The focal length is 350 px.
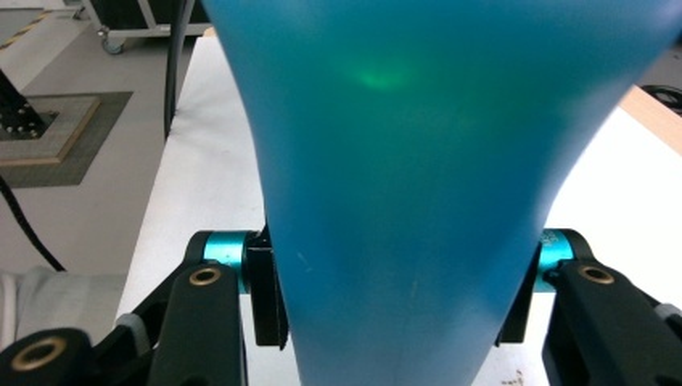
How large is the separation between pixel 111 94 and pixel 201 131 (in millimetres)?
1958

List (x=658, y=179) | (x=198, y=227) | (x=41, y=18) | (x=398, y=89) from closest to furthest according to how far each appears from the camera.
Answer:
(x=398, y=89) < (x=198, y=227) < (x=658, y=179) < (x=41, y=18)

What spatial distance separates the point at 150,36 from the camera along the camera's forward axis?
233.6 cm

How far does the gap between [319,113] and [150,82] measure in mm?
2315

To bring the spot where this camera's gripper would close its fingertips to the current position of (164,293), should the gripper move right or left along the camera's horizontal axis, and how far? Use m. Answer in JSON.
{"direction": "left", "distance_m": 0.046}

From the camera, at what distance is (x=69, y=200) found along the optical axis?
136.6 cm

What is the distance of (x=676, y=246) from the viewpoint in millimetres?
269

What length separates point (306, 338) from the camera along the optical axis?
0.08m

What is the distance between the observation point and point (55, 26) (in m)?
2.51

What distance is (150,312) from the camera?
0.07 meters

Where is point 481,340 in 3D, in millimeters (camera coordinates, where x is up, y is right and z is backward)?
(-33, 32, -78)

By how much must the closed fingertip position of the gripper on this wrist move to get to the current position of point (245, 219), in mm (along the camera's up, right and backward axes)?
(-15, -86, -172)

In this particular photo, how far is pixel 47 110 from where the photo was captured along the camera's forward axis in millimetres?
1751

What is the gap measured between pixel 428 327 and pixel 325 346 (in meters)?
0.02

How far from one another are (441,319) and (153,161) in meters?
1.69

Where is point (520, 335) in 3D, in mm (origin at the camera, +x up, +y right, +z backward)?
(-37, 47, -90)

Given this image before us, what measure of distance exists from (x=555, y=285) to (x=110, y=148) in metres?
1.87

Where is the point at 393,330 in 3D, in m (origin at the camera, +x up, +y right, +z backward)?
(-0.027, 0.010, -0.068)

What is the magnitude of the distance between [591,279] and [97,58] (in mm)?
2788

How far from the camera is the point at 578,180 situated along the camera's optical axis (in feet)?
1.05

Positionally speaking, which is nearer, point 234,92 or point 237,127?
point 237,127

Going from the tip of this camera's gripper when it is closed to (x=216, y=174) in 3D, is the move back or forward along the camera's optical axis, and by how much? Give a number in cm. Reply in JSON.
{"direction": "forward", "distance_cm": 20.7}

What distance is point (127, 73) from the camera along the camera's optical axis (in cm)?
206.7

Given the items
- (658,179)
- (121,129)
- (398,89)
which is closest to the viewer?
(398,89)

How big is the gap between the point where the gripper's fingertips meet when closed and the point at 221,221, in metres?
0.20

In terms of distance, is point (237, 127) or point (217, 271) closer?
point (217, 271)

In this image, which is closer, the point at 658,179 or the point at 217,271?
the point at 217,271
